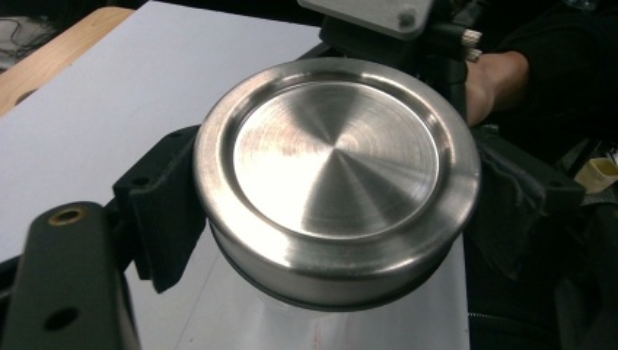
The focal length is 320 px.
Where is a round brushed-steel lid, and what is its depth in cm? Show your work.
Position in the image: (335, 156)
Opposite edges: (213, 225), (468, 134)
Size in the image = √((468 - 213)² + (225 - 134)²) = 271 px
True size ≈ 7.3 cm
Depth = focal length × true size / size in the image = 320 × 7.3 / 271 = 8.6 cm
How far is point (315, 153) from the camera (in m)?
0.088
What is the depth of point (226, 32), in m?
0.487
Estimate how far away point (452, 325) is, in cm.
23.5
